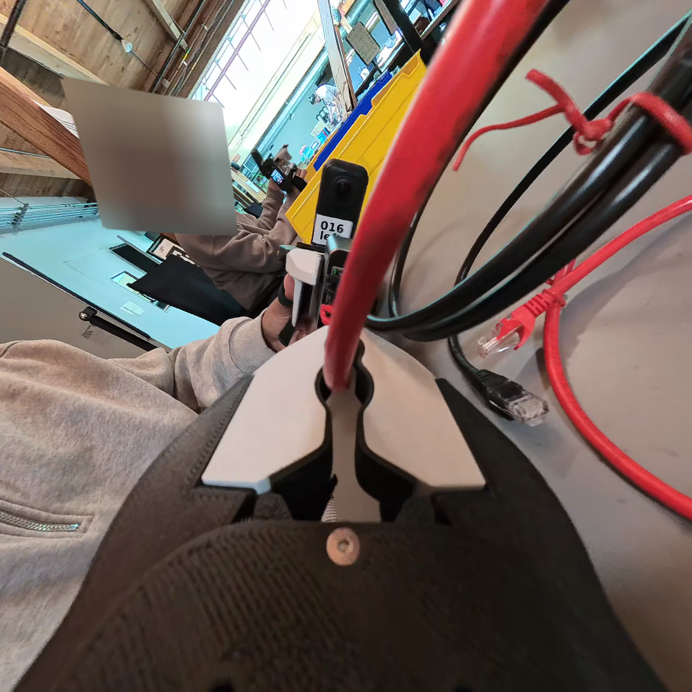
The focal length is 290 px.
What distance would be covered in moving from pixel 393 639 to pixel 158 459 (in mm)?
60

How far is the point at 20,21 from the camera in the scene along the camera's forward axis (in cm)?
267.4

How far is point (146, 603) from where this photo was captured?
0.143ft

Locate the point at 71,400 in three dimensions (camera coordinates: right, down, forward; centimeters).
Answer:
(-27.1, 5.3, 28.6)

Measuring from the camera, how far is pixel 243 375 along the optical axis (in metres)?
0.36

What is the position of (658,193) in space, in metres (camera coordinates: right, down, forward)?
(0.155, -0.076, 0.144)

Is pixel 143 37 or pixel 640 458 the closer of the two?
pixel 640 458

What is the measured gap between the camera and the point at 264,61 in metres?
4.97

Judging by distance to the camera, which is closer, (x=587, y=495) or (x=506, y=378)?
(x=587, y=495)

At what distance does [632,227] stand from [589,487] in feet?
0.39

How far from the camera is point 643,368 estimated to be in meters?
0.11

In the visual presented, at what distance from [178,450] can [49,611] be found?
23.5 centimetres

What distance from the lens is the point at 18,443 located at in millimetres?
240

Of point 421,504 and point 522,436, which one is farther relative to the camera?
point 522,436

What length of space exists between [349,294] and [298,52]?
707.1 centimetres

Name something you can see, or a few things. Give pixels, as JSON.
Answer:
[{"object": "red cord", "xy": [378, 209]}]

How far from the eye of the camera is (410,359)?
0.346ft

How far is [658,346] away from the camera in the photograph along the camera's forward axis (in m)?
0.11
